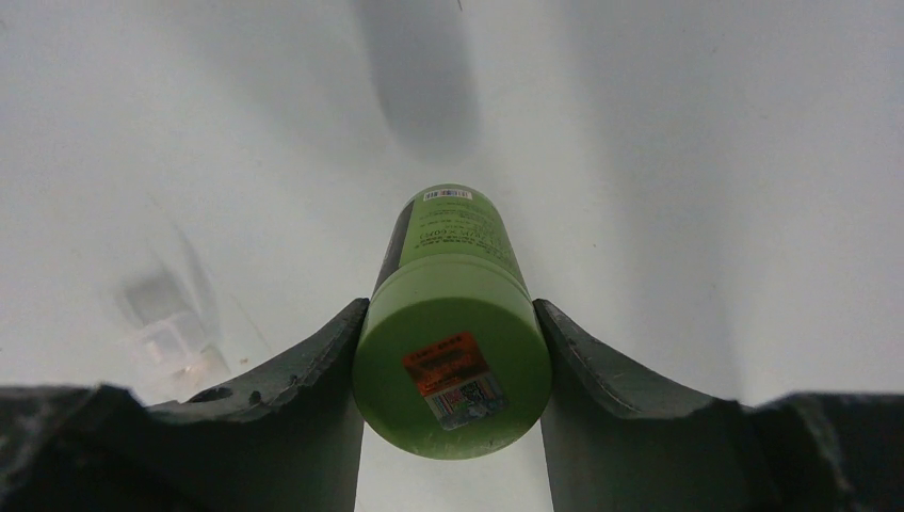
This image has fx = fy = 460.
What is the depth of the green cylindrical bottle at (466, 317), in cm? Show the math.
Actual span ≈ 4.4 cm
Edges: (356, 354), (529, 297)
Span in the image = √((529 − 356)² + (354 − 297)²) = 182 px
Depth = focal length × actual span / span in the image = 460 × 4.4 / 182 = 11.1 cm
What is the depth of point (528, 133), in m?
0.243
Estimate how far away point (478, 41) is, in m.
0.231
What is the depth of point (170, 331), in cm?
26.5
